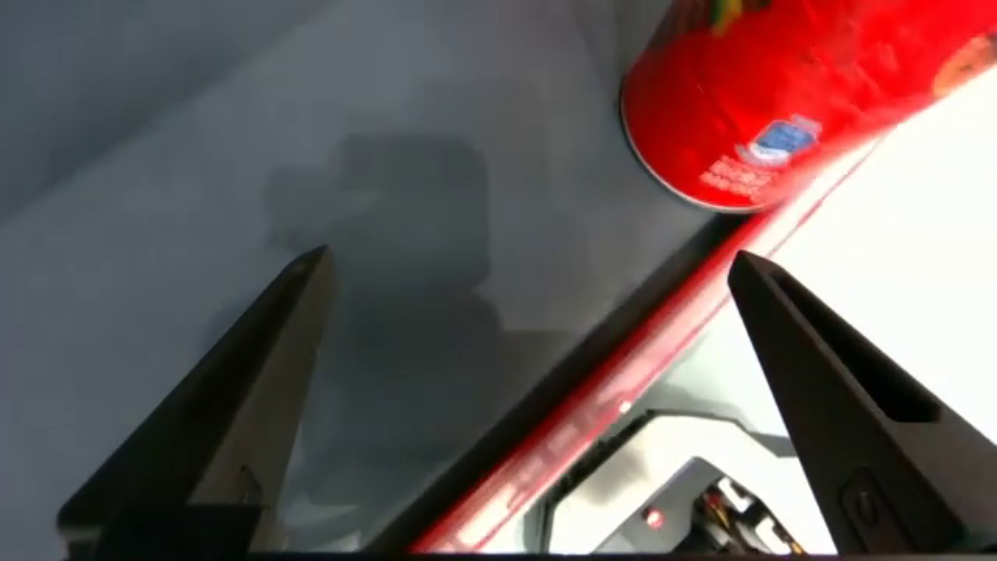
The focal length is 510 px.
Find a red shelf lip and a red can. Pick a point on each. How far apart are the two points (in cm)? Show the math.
Red shelf lip: at (517, 482), depth ~ 15.3 cm
Red can: at (770, 80), depth ~ 10.8 cm
Difference in the image plane ~ 11.4 cm
Depth difference = 15.3 - 10.8 = 4.5 cm
Total distance = sqrt(difference in the image plane**2 + depth difference**2) = sqrt(11.4**2 + 4.5**2) = 12.3 cm
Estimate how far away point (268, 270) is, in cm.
15.2
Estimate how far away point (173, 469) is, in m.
0.071
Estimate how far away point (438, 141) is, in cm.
16.3
